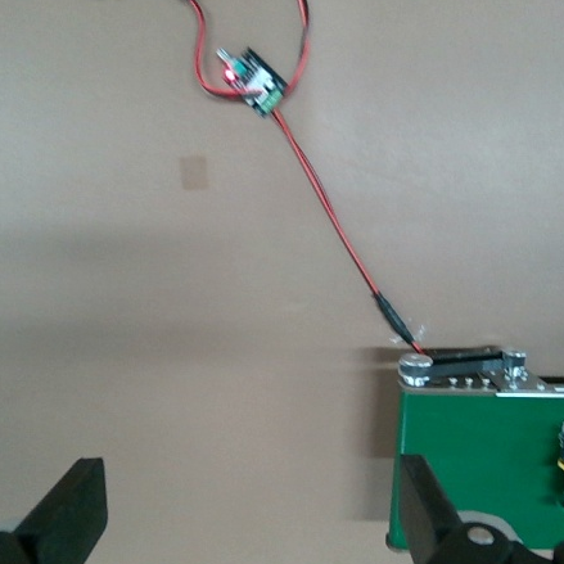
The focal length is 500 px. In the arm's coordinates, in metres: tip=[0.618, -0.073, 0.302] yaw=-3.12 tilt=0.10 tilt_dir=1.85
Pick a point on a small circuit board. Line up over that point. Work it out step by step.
Small circuit board: at (247, 73)
Spot straight below the gripper: (267, 284)
Gap right in the picture: about -0.013 m
Gap up in the picture: about 0.185 m
Picture right, in the arm's axes = (cos(yaw), sin(yaw)) = (cos(-3.12), sin(-3.12)) = (-1.000, -0.022)
Picture up, in the arm's axes = (-sin(yaw), cos(yaw)) = (0.022, -1.000)
Move = gap right * picture right + gap up * picture up = -0.013 * (-1.000, -0.022) + 0.185 * (0.022, -1.000) = (0.017, -0.185) m
Target = tip + move = (0.618, -0.073) + (0.017, -0.185) = (0.635, -0.258) m
Length of the move = sqrt(0.017^2 + (-0.185)^2) = 0.186 m
Lined up to begin with (within 0.02 m)? 0.186 >= 0.02, so no
